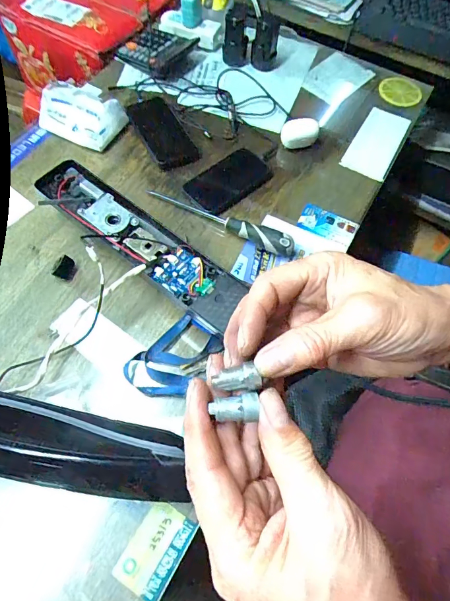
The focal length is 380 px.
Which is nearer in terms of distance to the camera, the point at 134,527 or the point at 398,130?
the point at 134,527

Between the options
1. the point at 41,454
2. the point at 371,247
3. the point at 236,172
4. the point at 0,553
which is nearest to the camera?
the point at 41,454

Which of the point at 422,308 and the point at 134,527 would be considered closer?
the point at 422,308

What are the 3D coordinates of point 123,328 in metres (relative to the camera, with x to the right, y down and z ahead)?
(-0.143, 0.040, 0.532)

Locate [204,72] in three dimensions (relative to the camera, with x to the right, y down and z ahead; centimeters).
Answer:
(-4.4, -48.3, 80.0)

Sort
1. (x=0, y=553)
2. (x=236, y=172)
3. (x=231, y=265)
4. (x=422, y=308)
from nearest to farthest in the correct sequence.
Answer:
(x=422, y=308), (x=0, y=553), (x=231, y=265), (x=236, y=172)

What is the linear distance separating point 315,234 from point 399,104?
392mm

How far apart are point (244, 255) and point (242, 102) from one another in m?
0.345

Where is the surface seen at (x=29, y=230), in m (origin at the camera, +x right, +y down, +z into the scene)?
(-0.310, -0.110, 0.597)

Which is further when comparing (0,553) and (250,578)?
(0,553)

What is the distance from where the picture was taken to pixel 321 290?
0.231 metres

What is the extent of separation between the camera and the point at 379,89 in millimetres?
773

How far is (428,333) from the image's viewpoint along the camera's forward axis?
0.668ft

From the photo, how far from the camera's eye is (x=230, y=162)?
652mm

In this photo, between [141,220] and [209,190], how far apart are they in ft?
0.496

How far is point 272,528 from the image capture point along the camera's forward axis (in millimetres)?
176

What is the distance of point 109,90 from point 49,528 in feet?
2.474

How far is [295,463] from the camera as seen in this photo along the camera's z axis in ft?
0.597

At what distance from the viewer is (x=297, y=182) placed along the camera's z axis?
0.658 metres

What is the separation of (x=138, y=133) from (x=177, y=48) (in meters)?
0.270

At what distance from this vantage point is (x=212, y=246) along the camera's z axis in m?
0.599

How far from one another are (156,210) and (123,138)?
0.565ft

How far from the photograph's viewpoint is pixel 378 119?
74.2 centimetres
